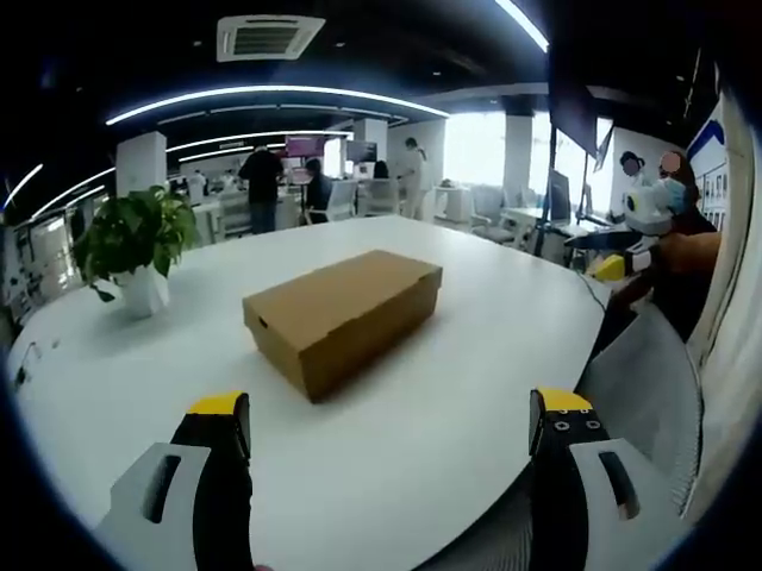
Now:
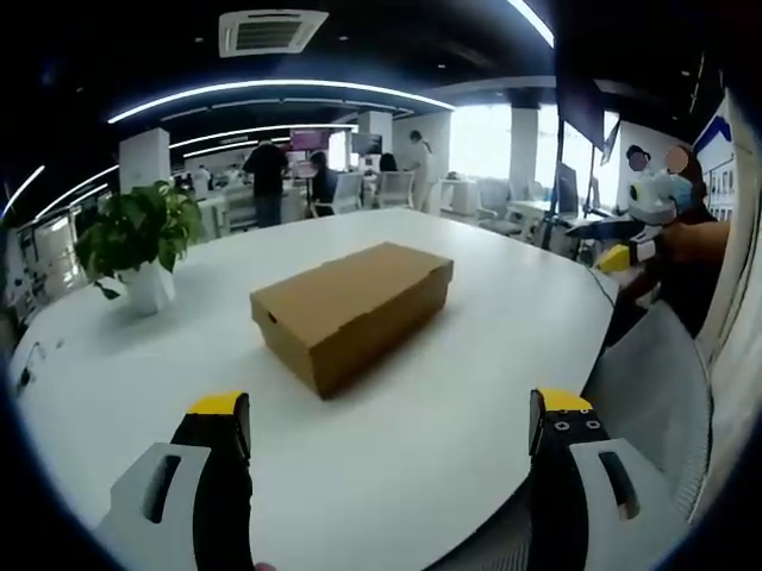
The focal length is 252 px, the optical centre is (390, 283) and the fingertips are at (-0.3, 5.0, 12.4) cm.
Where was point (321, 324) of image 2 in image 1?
[311, 329]
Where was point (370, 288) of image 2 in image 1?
[360, 294]
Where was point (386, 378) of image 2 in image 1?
[375, 383]
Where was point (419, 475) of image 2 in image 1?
[409, 477]
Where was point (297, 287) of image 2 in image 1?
[288, 292]
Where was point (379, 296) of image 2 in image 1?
[368, 302]
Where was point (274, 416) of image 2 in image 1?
[269, 418]
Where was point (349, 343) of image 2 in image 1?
[338, 348]
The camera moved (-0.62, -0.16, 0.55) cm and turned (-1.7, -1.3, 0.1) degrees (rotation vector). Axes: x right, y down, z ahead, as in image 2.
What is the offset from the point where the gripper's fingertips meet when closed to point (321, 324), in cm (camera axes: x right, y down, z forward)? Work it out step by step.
Match in image 1: (311, 329)
Lens distortion: small
Without the rotation = (311, 329) rotated by (1.7, 1.3, -0.1) degrees = (318, 321)
Disparity in x = 318 − 321 = -3 px, too small to triangulate
Estimated depth ≈ 26.2 cm
Right of the camera ≈ -7.4 cm
Down from the camera ≈ 4.4 cm
Offset = (right, down, depth) − fingertips = (-7.4, 4.4, 26.2) − (-0.3, 5.0, 12.4) = (-7.1, -0.6, 13.8) cm
Between the fingers? no
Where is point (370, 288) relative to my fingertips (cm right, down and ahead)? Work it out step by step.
Match in image 1: (360, 294)
Lens distortion: small
Without the rotation = (360, 294) rotated by (1.7, 1.3, -0.1) degrees = (366, 287)
Disparity in x = 366 − 370 = -4 px, too small to triangulate
Estimated depth ≈ 33.7 cm
Right of the camera = (x − centre x) × depth ÷ focal length = (370 − 390) × 33.7 ÷ 252 = -2.7 cm
Down from the camera = (y − centre y) × depth ÷ focal length = (288 − 283) × 33.7 ÷ 252 = 0.7 cm
Offset = (right, down, depth) − fingertips = (-2.7, 0.7, 33.7) − (-0.3, 5.0, 12.4) = (-2.4, -4.3, 21.3) cm
Between the fingers? no
